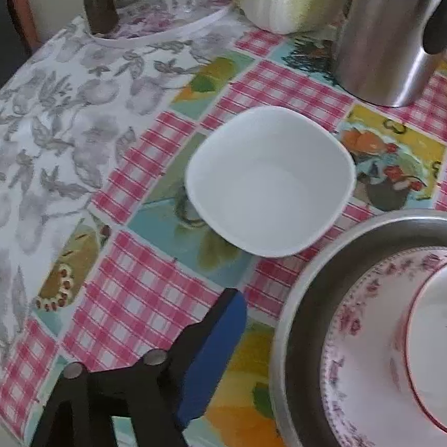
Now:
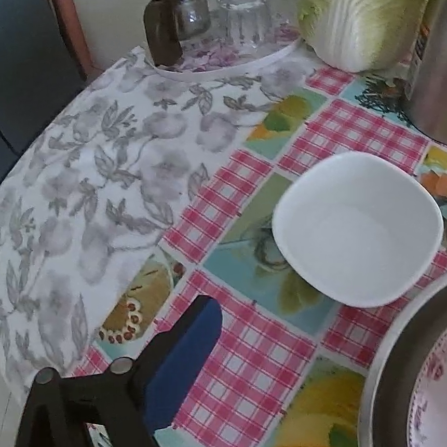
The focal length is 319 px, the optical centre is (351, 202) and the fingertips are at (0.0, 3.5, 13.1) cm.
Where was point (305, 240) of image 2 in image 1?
[217, 194]
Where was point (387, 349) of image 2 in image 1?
[295, 299]
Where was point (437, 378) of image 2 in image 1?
[354, 332]
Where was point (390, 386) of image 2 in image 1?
[303, 339]
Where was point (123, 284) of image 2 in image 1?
[56, 251]
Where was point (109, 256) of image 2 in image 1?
[43, 224]
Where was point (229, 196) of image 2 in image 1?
[153, 157]
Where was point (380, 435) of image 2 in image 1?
[296, 391]
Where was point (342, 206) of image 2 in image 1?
[254, 160]
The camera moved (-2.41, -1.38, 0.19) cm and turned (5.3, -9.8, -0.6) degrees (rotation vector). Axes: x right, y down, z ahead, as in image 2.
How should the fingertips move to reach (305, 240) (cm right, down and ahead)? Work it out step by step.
In image 1: (217, 194)
Lens distortion: too large to triangulate
Depth by eye ≈ 25.9 cm
Right of the camera = (x - centre x) * depth / focal length = (305 - 351) * 25.9 / 319 = -3.7 cm
Down from the camera = (y - centre y) * depth / focal length = (240 - 202) * 25.9 / 319 = 3.1 cm
From the fingertips = (right, down, depth) - fingertips = (-3.7, 3.1, 25.9) - (0.0, 3.5, 13.1) = (-3.7, -0.4, 12.8) cm
If I closed now, would that point be between the fingertips? no
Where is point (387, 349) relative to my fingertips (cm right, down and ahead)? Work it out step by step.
In image 1: (295, 299)
Lens distortion: too large to triangulate
Depth by eye ≈ 17.6 cm
Right of the camera ≈ 2.2 cm
Down from the camera ≈ 8.8 cm
From the fingertips = (right, down, depth) - fingertips = (2.2, 8.8, 17.6) - (0.0, 3.5, 13.1) = (2.2, 5.3, 4.5) cm
If I closed now, would that point be between the fingertips? no
